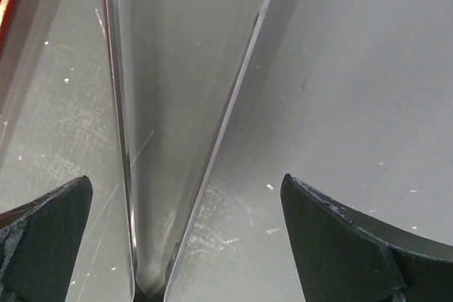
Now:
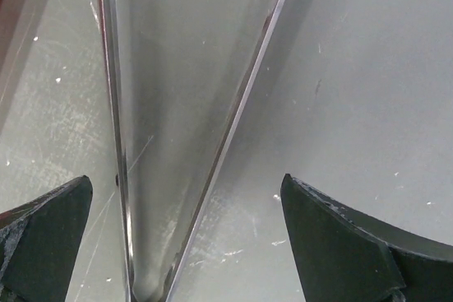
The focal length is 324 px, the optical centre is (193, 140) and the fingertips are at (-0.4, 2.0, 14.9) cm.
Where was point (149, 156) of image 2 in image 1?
[150, 150]
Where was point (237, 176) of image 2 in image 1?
[232, 167]
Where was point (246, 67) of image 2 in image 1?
[237, 66]
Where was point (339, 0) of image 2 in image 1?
[321, 2]
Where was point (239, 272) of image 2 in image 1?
[236, 260]
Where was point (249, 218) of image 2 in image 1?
[245, 207]
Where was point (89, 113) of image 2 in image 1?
[94, 111]
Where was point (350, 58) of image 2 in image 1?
[334, 55]
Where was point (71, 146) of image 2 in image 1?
[79, 141]
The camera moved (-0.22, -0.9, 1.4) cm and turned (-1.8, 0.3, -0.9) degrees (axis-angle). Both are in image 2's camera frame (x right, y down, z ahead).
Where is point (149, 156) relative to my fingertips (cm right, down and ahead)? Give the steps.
In image 1: (150, 150)
Lens distortion: small
Corrected for the turn = (150, 150) rotated by (1.8, -0.3, 0.9) degrees = (148, 139)
Disparity in y = 139 − 156 = -17 px
Pixels from centre = 139 − 140 = -1 px
Depth = (focal length × move down − pixels from centre × move ahead) / disparity = (324 × (-0.9) − (-1) × 1.4) / (-17) = (-291.6 − (-1.4)) / (-17) = -290.2 / (-17) = 17.1 cm
Right of the camera = (x − centre x) × depth / focal length = (149 − 193) × 17.1 / 324 = -2.3 cm
Down from the camera = (y − centre y) × depth / focal length = (156 − 140) × 17.1 / 324 = 0.8 cm
From the fingertips = (right, down, depth) − fingertips = (-2.3, 0.8, 17.1) − (-0.4, 2.0, 14.9) = (-1.9, -1.2, 2.2) cm
Between the fingers? no
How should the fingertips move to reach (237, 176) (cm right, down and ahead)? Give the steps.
In image 1: (232, 167)
Lens distortion: small
Corrected for the turn = (232, 167) rotated by (1.8, -0.3, 0.9) degrees = (230, 157)
Disparity in y = 157 − 176 = -19 px
Pixels from centre = 157 − 140 = 17 px
Depth = (focal length × move down − pixels from centre × move ahead) / disparity = (324 × (-0.9) − 17 × 1.4) / (-19) = (-291.6 − 23.8) / (-19) = -315.4 / (-19) = 16.6 cm
Right of the camera = (x − centre x) × depth / focal length = (237 − 193) × 16.6 / 324 = 2.3 cm
Down from the camera = (y − centre y) × depth / focal length = (176 − 140) × 16.6 / 324 = 1.8 cm
From the fingertips = (right, down, depth) − fingertips = (2.3, 1.8, 16.6) − (-0.4, 2.0, 14.9) = (2.7, -0.2, 1.7) cm
Between the fingers? maybe
